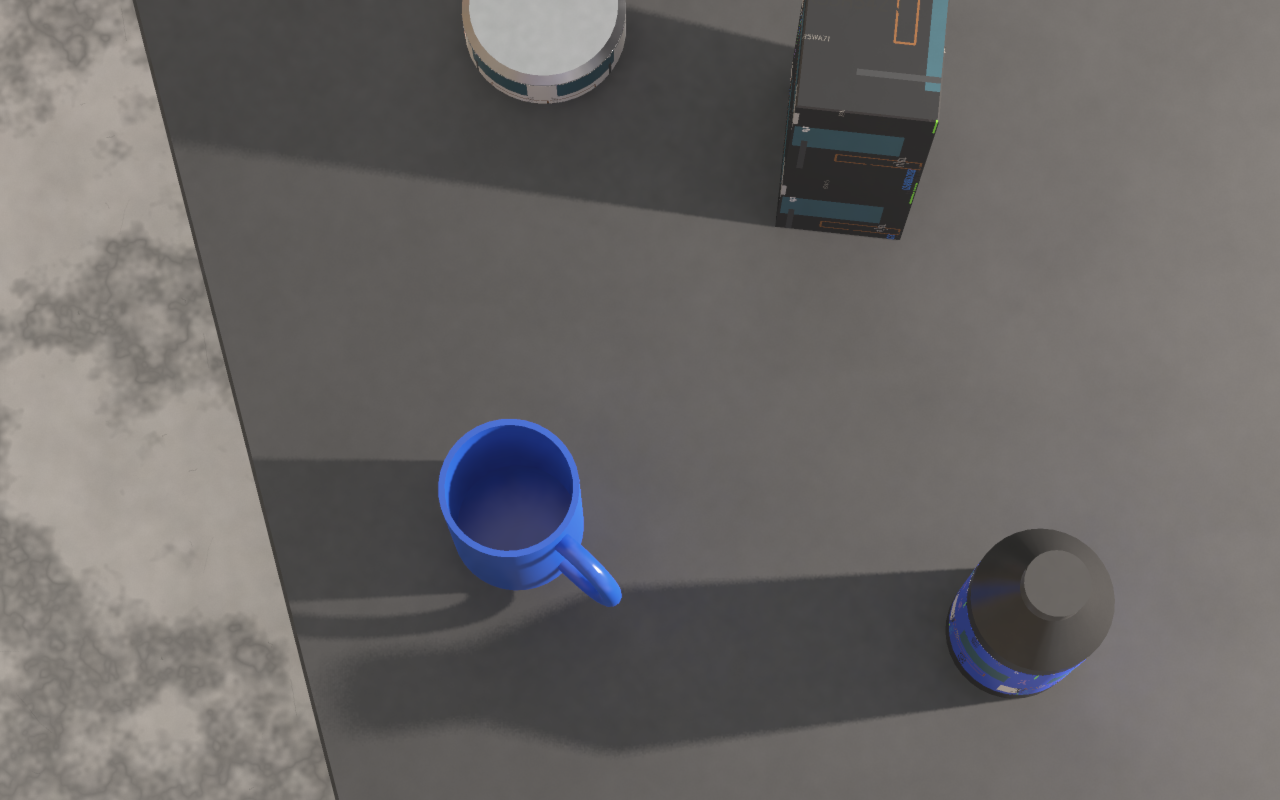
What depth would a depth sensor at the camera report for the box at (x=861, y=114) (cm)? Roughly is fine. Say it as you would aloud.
One hundred sixteen centimetres
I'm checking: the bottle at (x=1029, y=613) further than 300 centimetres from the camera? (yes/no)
No
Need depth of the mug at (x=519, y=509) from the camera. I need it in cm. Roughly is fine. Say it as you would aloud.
One hundred twenty-nine centimetres
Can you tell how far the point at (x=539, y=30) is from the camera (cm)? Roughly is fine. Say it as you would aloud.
One hundred thirty-two centimetres
